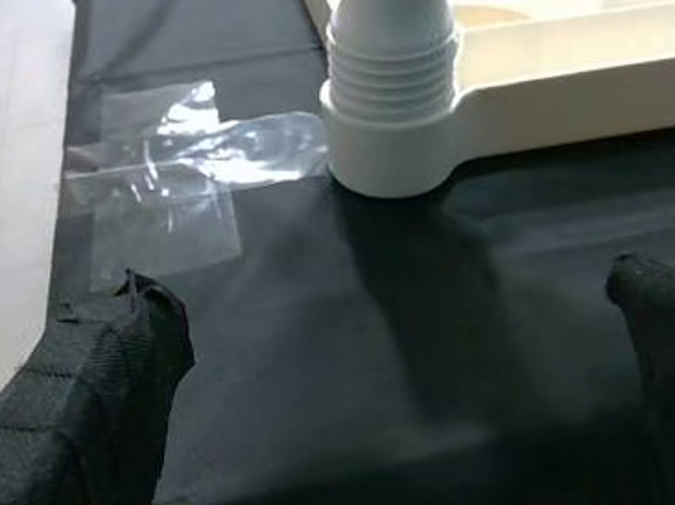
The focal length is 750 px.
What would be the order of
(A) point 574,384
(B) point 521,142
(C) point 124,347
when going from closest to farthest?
(C) point 124,347
(A) point 574,384
(B) point 521,142

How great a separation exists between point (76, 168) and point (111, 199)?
0.114 ft

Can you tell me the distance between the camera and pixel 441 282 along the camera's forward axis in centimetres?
27.1

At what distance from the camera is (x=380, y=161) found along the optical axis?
0.30 meters

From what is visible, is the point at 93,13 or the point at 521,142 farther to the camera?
the point at 93,13

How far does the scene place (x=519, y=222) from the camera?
296 millimetres

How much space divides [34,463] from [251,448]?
0.16m

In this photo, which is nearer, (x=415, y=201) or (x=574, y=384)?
(x=574, y=384)

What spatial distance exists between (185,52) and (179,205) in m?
0.15

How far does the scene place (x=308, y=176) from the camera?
32.6cm

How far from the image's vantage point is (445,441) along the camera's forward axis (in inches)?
8.57

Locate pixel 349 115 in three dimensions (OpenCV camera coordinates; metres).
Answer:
(0.005, -0.054, 0.293)

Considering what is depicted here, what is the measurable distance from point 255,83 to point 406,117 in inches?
5.40

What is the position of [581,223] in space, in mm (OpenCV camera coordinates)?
(96, -11, 293)

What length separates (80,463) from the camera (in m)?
0.07

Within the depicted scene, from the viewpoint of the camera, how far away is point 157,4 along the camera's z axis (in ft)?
1.60

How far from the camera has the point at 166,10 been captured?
0.48 metres
